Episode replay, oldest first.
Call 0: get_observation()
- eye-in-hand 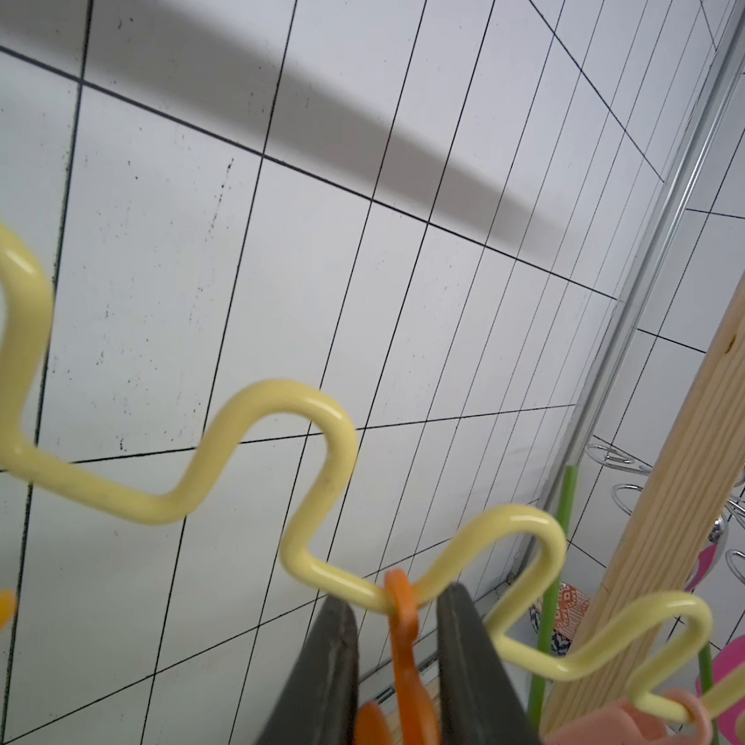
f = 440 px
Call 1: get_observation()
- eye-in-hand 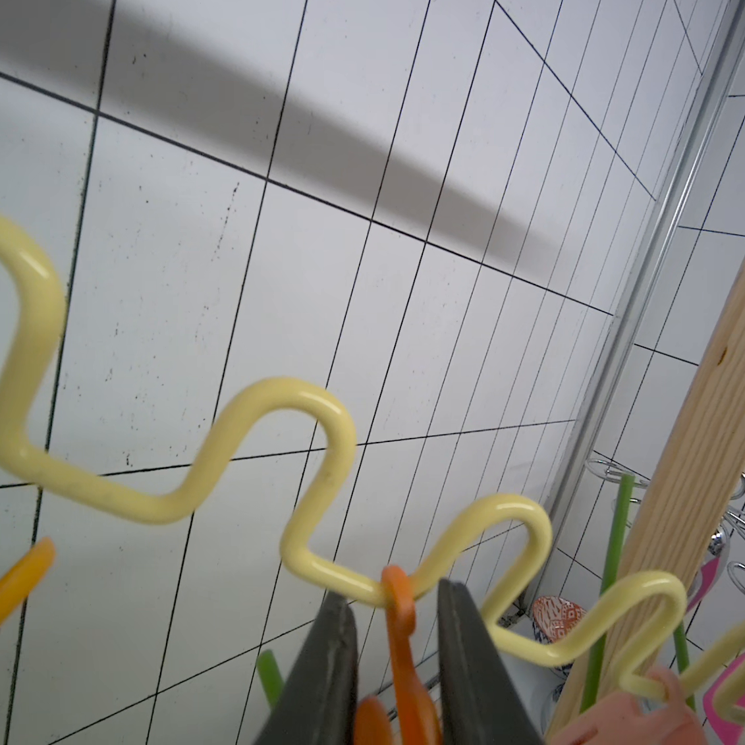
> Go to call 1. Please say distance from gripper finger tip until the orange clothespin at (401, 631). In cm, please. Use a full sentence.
The separation between the fingertips and the orange clothespin at (401, 631) measures 0.9 cm.
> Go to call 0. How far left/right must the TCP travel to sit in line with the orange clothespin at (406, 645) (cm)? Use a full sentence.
The left/right gap between the gripper fingers and the orange clothespin at (406, 645) measures 0.4 cm right.
